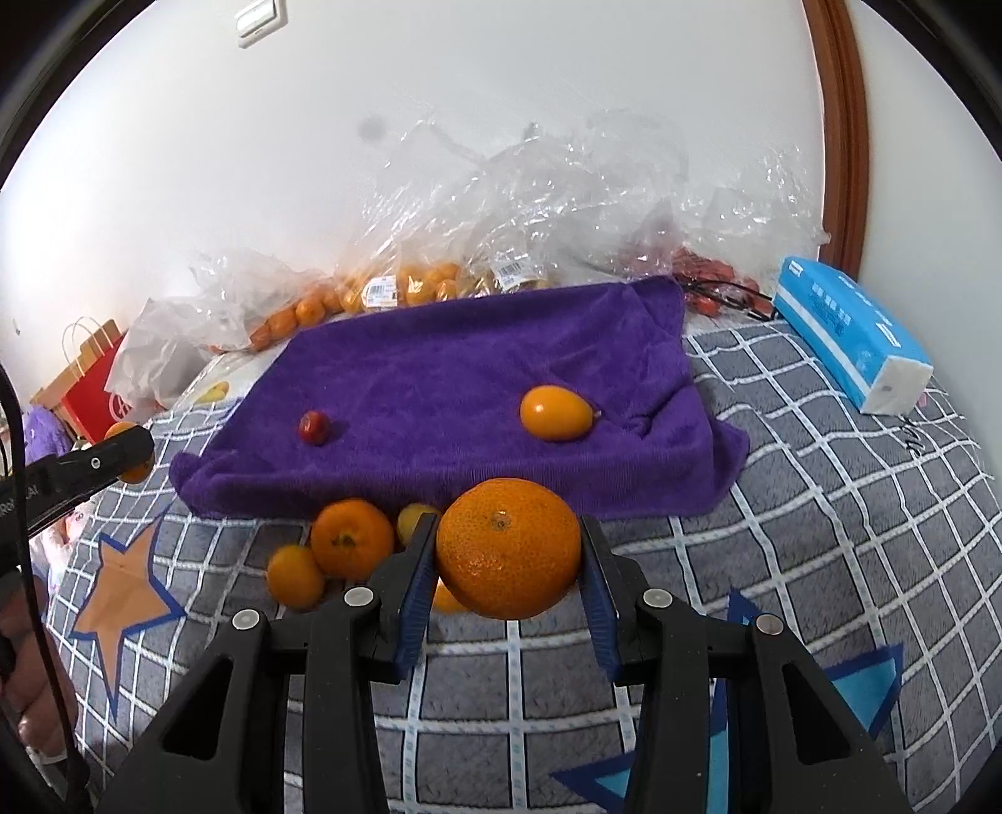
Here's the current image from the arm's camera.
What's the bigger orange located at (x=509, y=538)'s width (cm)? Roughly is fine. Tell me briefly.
Just about 4 centimetres.
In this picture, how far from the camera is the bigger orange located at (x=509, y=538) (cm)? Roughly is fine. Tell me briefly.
Around 9 centimetres.
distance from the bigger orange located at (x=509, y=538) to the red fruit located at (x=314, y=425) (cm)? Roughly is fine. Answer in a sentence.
It comes to 21 centimetres.
